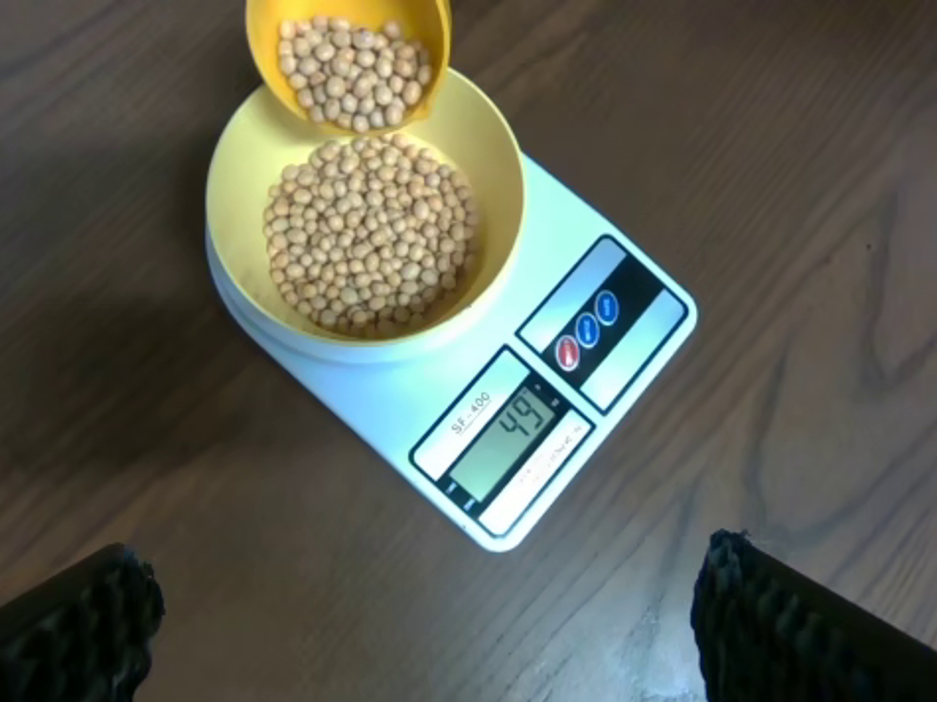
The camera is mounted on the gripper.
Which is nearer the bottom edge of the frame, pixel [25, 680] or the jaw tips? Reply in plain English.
Pixel [25, 680] is nearer the bottom of the frame than the jaw tips.
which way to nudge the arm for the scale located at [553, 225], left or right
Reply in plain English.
The lateral correction needed for the scale located at [553, 225] is to the right.
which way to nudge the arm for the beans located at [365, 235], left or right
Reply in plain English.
The lateral correction needed for the beans located at [365, 235] is to the left.
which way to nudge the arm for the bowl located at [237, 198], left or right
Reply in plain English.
The lateral correction needed for the bowl located at [237, 198] is to the left.
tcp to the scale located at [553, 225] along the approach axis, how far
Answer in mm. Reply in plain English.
Looking down the gripper's axis, the fingertips are behind the scale located at [553, 225] by 231 mm.
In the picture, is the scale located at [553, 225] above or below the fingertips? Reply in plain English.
The scale located at [553, 225] appears above the fingertips in the picture.
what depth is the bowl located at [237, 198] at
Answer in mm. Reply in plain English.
From where the picture was taken, the bowl located at [237, 198] is about 255 mm away.
